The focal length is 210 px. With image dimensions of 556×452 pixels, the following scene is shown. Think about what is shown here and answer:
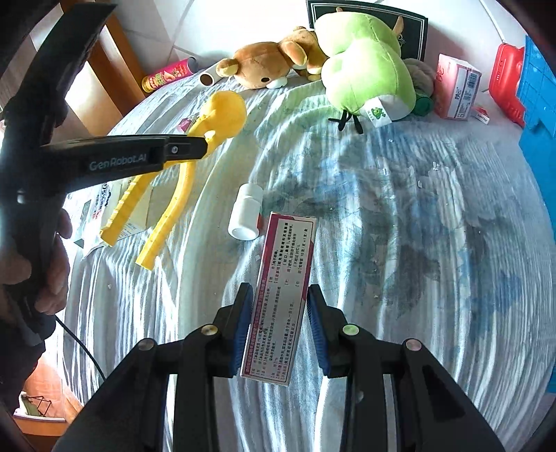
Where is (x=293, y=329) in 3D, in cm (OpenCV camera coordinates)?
(0.9, 5.1, 10.8)

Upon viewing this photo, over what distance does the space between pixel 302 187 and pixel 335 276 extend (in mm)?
98

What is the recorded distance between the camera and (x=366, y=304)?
15.5 cm

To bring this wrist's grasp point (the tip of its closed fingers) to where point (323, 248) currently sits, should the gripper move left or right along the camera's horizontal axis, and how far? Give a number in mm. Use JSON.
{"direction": "right", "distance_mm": 38}

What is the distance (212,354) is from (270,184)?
187 mm

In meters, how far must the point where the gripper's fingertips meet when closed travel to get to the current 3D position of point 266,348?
0.04

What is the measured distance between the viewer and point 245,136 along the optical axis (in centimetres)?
27.2

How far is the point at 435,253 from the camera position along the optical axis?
162 millimetres

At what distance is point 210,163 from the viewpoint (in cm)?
26.3

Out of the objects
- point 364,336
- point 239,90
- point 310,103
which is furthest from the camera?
point 239,90

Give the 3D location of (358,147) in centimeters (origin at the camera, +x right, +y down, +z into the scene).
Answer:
(9.9, -10.7, 23.3)

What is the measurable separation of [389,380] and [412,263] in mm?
103

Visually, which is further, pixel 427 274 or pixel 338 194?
pixel 338 194

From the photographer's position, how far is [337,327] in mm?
79

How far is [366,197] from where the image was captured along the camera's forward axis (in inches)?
7.81

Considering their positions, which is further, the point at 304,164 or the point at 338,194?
the point at 304,164

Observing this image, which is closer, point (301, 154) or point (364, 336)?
point (364, 336)

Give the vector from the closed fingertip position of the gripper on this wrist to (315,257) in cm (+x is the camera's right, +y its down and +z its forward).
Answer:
(3.2, -1.8, 5.2)

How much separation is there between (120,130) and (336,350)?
0.67 metres

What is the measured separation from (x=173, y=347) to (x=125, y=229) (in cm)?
22.1

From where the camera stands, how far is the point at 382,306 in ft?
0.50

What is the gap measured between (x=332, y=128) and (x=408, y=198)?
5.49 inches

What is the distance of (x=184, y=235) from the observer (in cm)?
21.7

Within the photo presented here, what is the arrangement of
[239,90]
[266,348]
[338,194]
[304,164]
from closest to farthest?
[266,348] → [338,194] → [304,164] → [239,90]

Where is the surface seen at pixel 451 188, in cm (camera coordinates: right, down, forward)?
(20.6, -5.6, 18.7)

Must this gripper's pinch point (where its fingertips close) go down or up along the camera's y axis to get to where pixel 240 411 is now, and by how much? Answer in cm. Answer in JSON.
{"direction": "down", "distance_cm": 11.0}

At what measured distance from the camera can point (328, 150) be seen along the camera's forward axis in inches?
9.32
